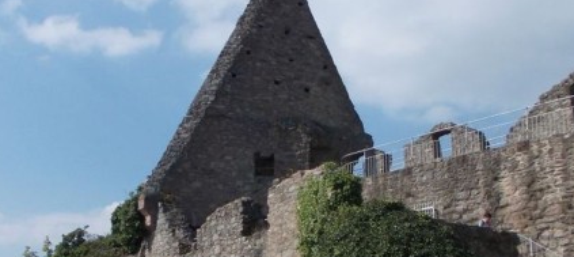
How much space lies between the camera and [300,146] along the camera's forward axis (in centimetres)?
2880

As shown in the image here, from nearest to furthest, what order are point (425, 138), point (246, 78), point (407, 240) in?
point (407, 240), point (425, 138), point (246, 78)

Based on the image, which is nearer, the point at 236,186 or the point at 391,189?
the point at 391,189

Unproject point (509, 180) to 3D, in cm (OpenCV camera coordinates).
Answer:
(459, 107, 2047)

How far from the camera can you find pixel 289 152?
28.8 m

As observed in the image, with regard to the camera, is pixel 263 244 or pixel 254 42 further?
pixel 254 42

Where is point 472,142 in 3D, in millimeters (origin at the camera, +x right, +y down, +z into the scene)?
(4381, 321, 23378)

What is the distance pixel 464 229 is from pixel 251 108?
12.7 meters

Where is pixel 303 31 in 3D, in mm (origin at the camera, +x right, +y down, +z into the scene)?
(511, -3032, 31244)

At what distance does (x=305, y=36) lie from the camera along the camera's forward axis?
31.2 m

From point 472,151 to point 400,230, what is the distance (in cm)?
670

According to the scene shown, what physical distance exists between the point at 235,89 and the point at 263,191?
3.23 metres

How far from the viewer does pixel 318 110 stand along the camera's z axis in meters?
30.3

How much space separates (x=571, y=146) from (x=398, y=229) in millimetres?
4960

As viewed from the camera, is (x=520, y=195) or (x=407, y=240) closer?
(x=407, y=240)

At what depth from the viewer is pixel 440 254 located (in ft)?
52.1

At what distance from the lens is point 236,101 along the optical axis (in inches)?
1141

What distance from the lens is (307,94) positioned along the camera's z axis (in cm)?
3035

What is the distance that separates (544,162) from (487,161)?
155cm

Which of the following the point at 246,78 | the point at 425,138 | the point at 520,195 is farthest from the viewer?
the point at 246,78

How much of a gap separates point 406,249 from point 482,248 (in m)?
2.07

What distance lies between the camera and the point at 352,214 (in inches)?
679

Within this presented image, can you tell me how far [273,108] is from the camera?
29493 mm
